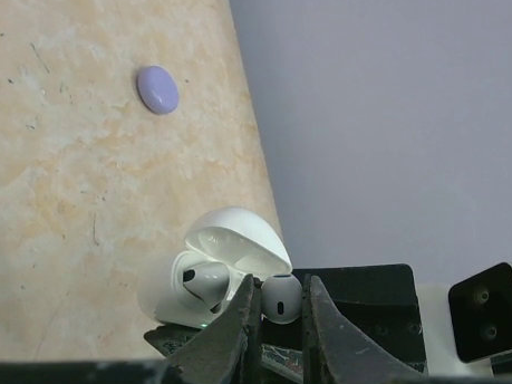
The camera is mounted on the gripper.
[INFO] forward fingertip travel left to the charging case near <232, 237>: 0.4 inches.
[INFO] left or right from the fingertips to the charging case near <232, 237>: Left.
